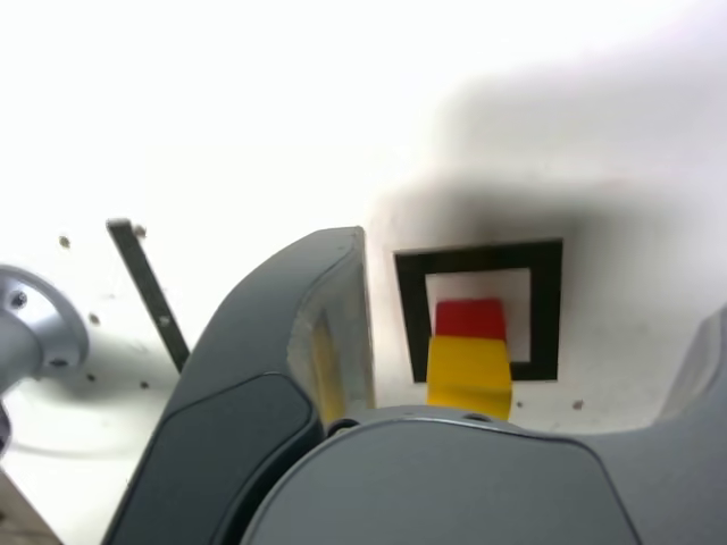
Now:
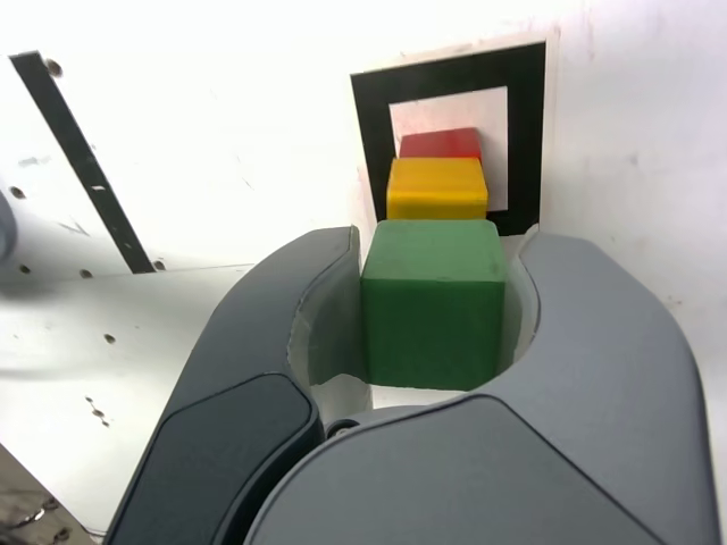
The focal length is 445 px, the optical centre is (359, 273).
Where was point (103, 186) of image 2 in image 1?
[169, 320]
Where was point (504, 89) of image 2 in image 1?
[527, 270]
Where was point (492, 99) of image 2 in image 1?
[516, 277]
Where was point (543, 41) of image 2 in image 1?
[561, 237]
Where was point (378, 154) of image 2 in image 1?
[414, 313]
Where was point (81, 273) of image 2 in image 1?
[140, 384]
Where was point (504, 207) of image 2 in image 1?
[527, 359]
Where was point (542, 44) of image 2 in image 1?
[560, 241]
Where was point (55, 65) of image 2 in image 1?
[140, 228]
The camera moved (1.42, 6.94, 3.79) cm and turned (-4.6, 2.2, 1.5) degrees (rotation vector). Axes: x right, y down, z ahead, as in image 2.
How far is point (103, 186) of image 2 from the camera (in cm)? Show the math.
Match in image 1: (169, 320)
Lens distortion: small
Without the rotation = (169, 320) rotated by (4.6, -2.2, -1.5) degrees = (150, 290)
Shift in y = 290 - 186 = 104 px
Pixels from centre = 290 - 273 = 17 px
Depth = (focal length · move down - pixels from centre · move ahead) / shift = (445 · 6.94 - 17 · 3.79) / 104 = (3088.3 - 64.43) / 104 = 3023.87 / 104 = 29.1 cm
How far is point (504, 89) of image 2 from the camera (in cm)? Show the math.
Match in image 1: (527, 270)
Lens distortion: small
Without the rotation = (527, 270) rotated by (4.6, -2.2, -1.5) degrees = (508, 230)
Shift in y = 230 - 89 = 141 px
Pixels from centre = 230 - 273 = -43 px
Depth = (focal length · move down - pixels from centre · move ahead) / shift = (445 · 6.94 - (-43) · 3.79) / 141 = (3088.3 - (-162.97)) / 141 = 3251.27 / 141 = 23.1 cm
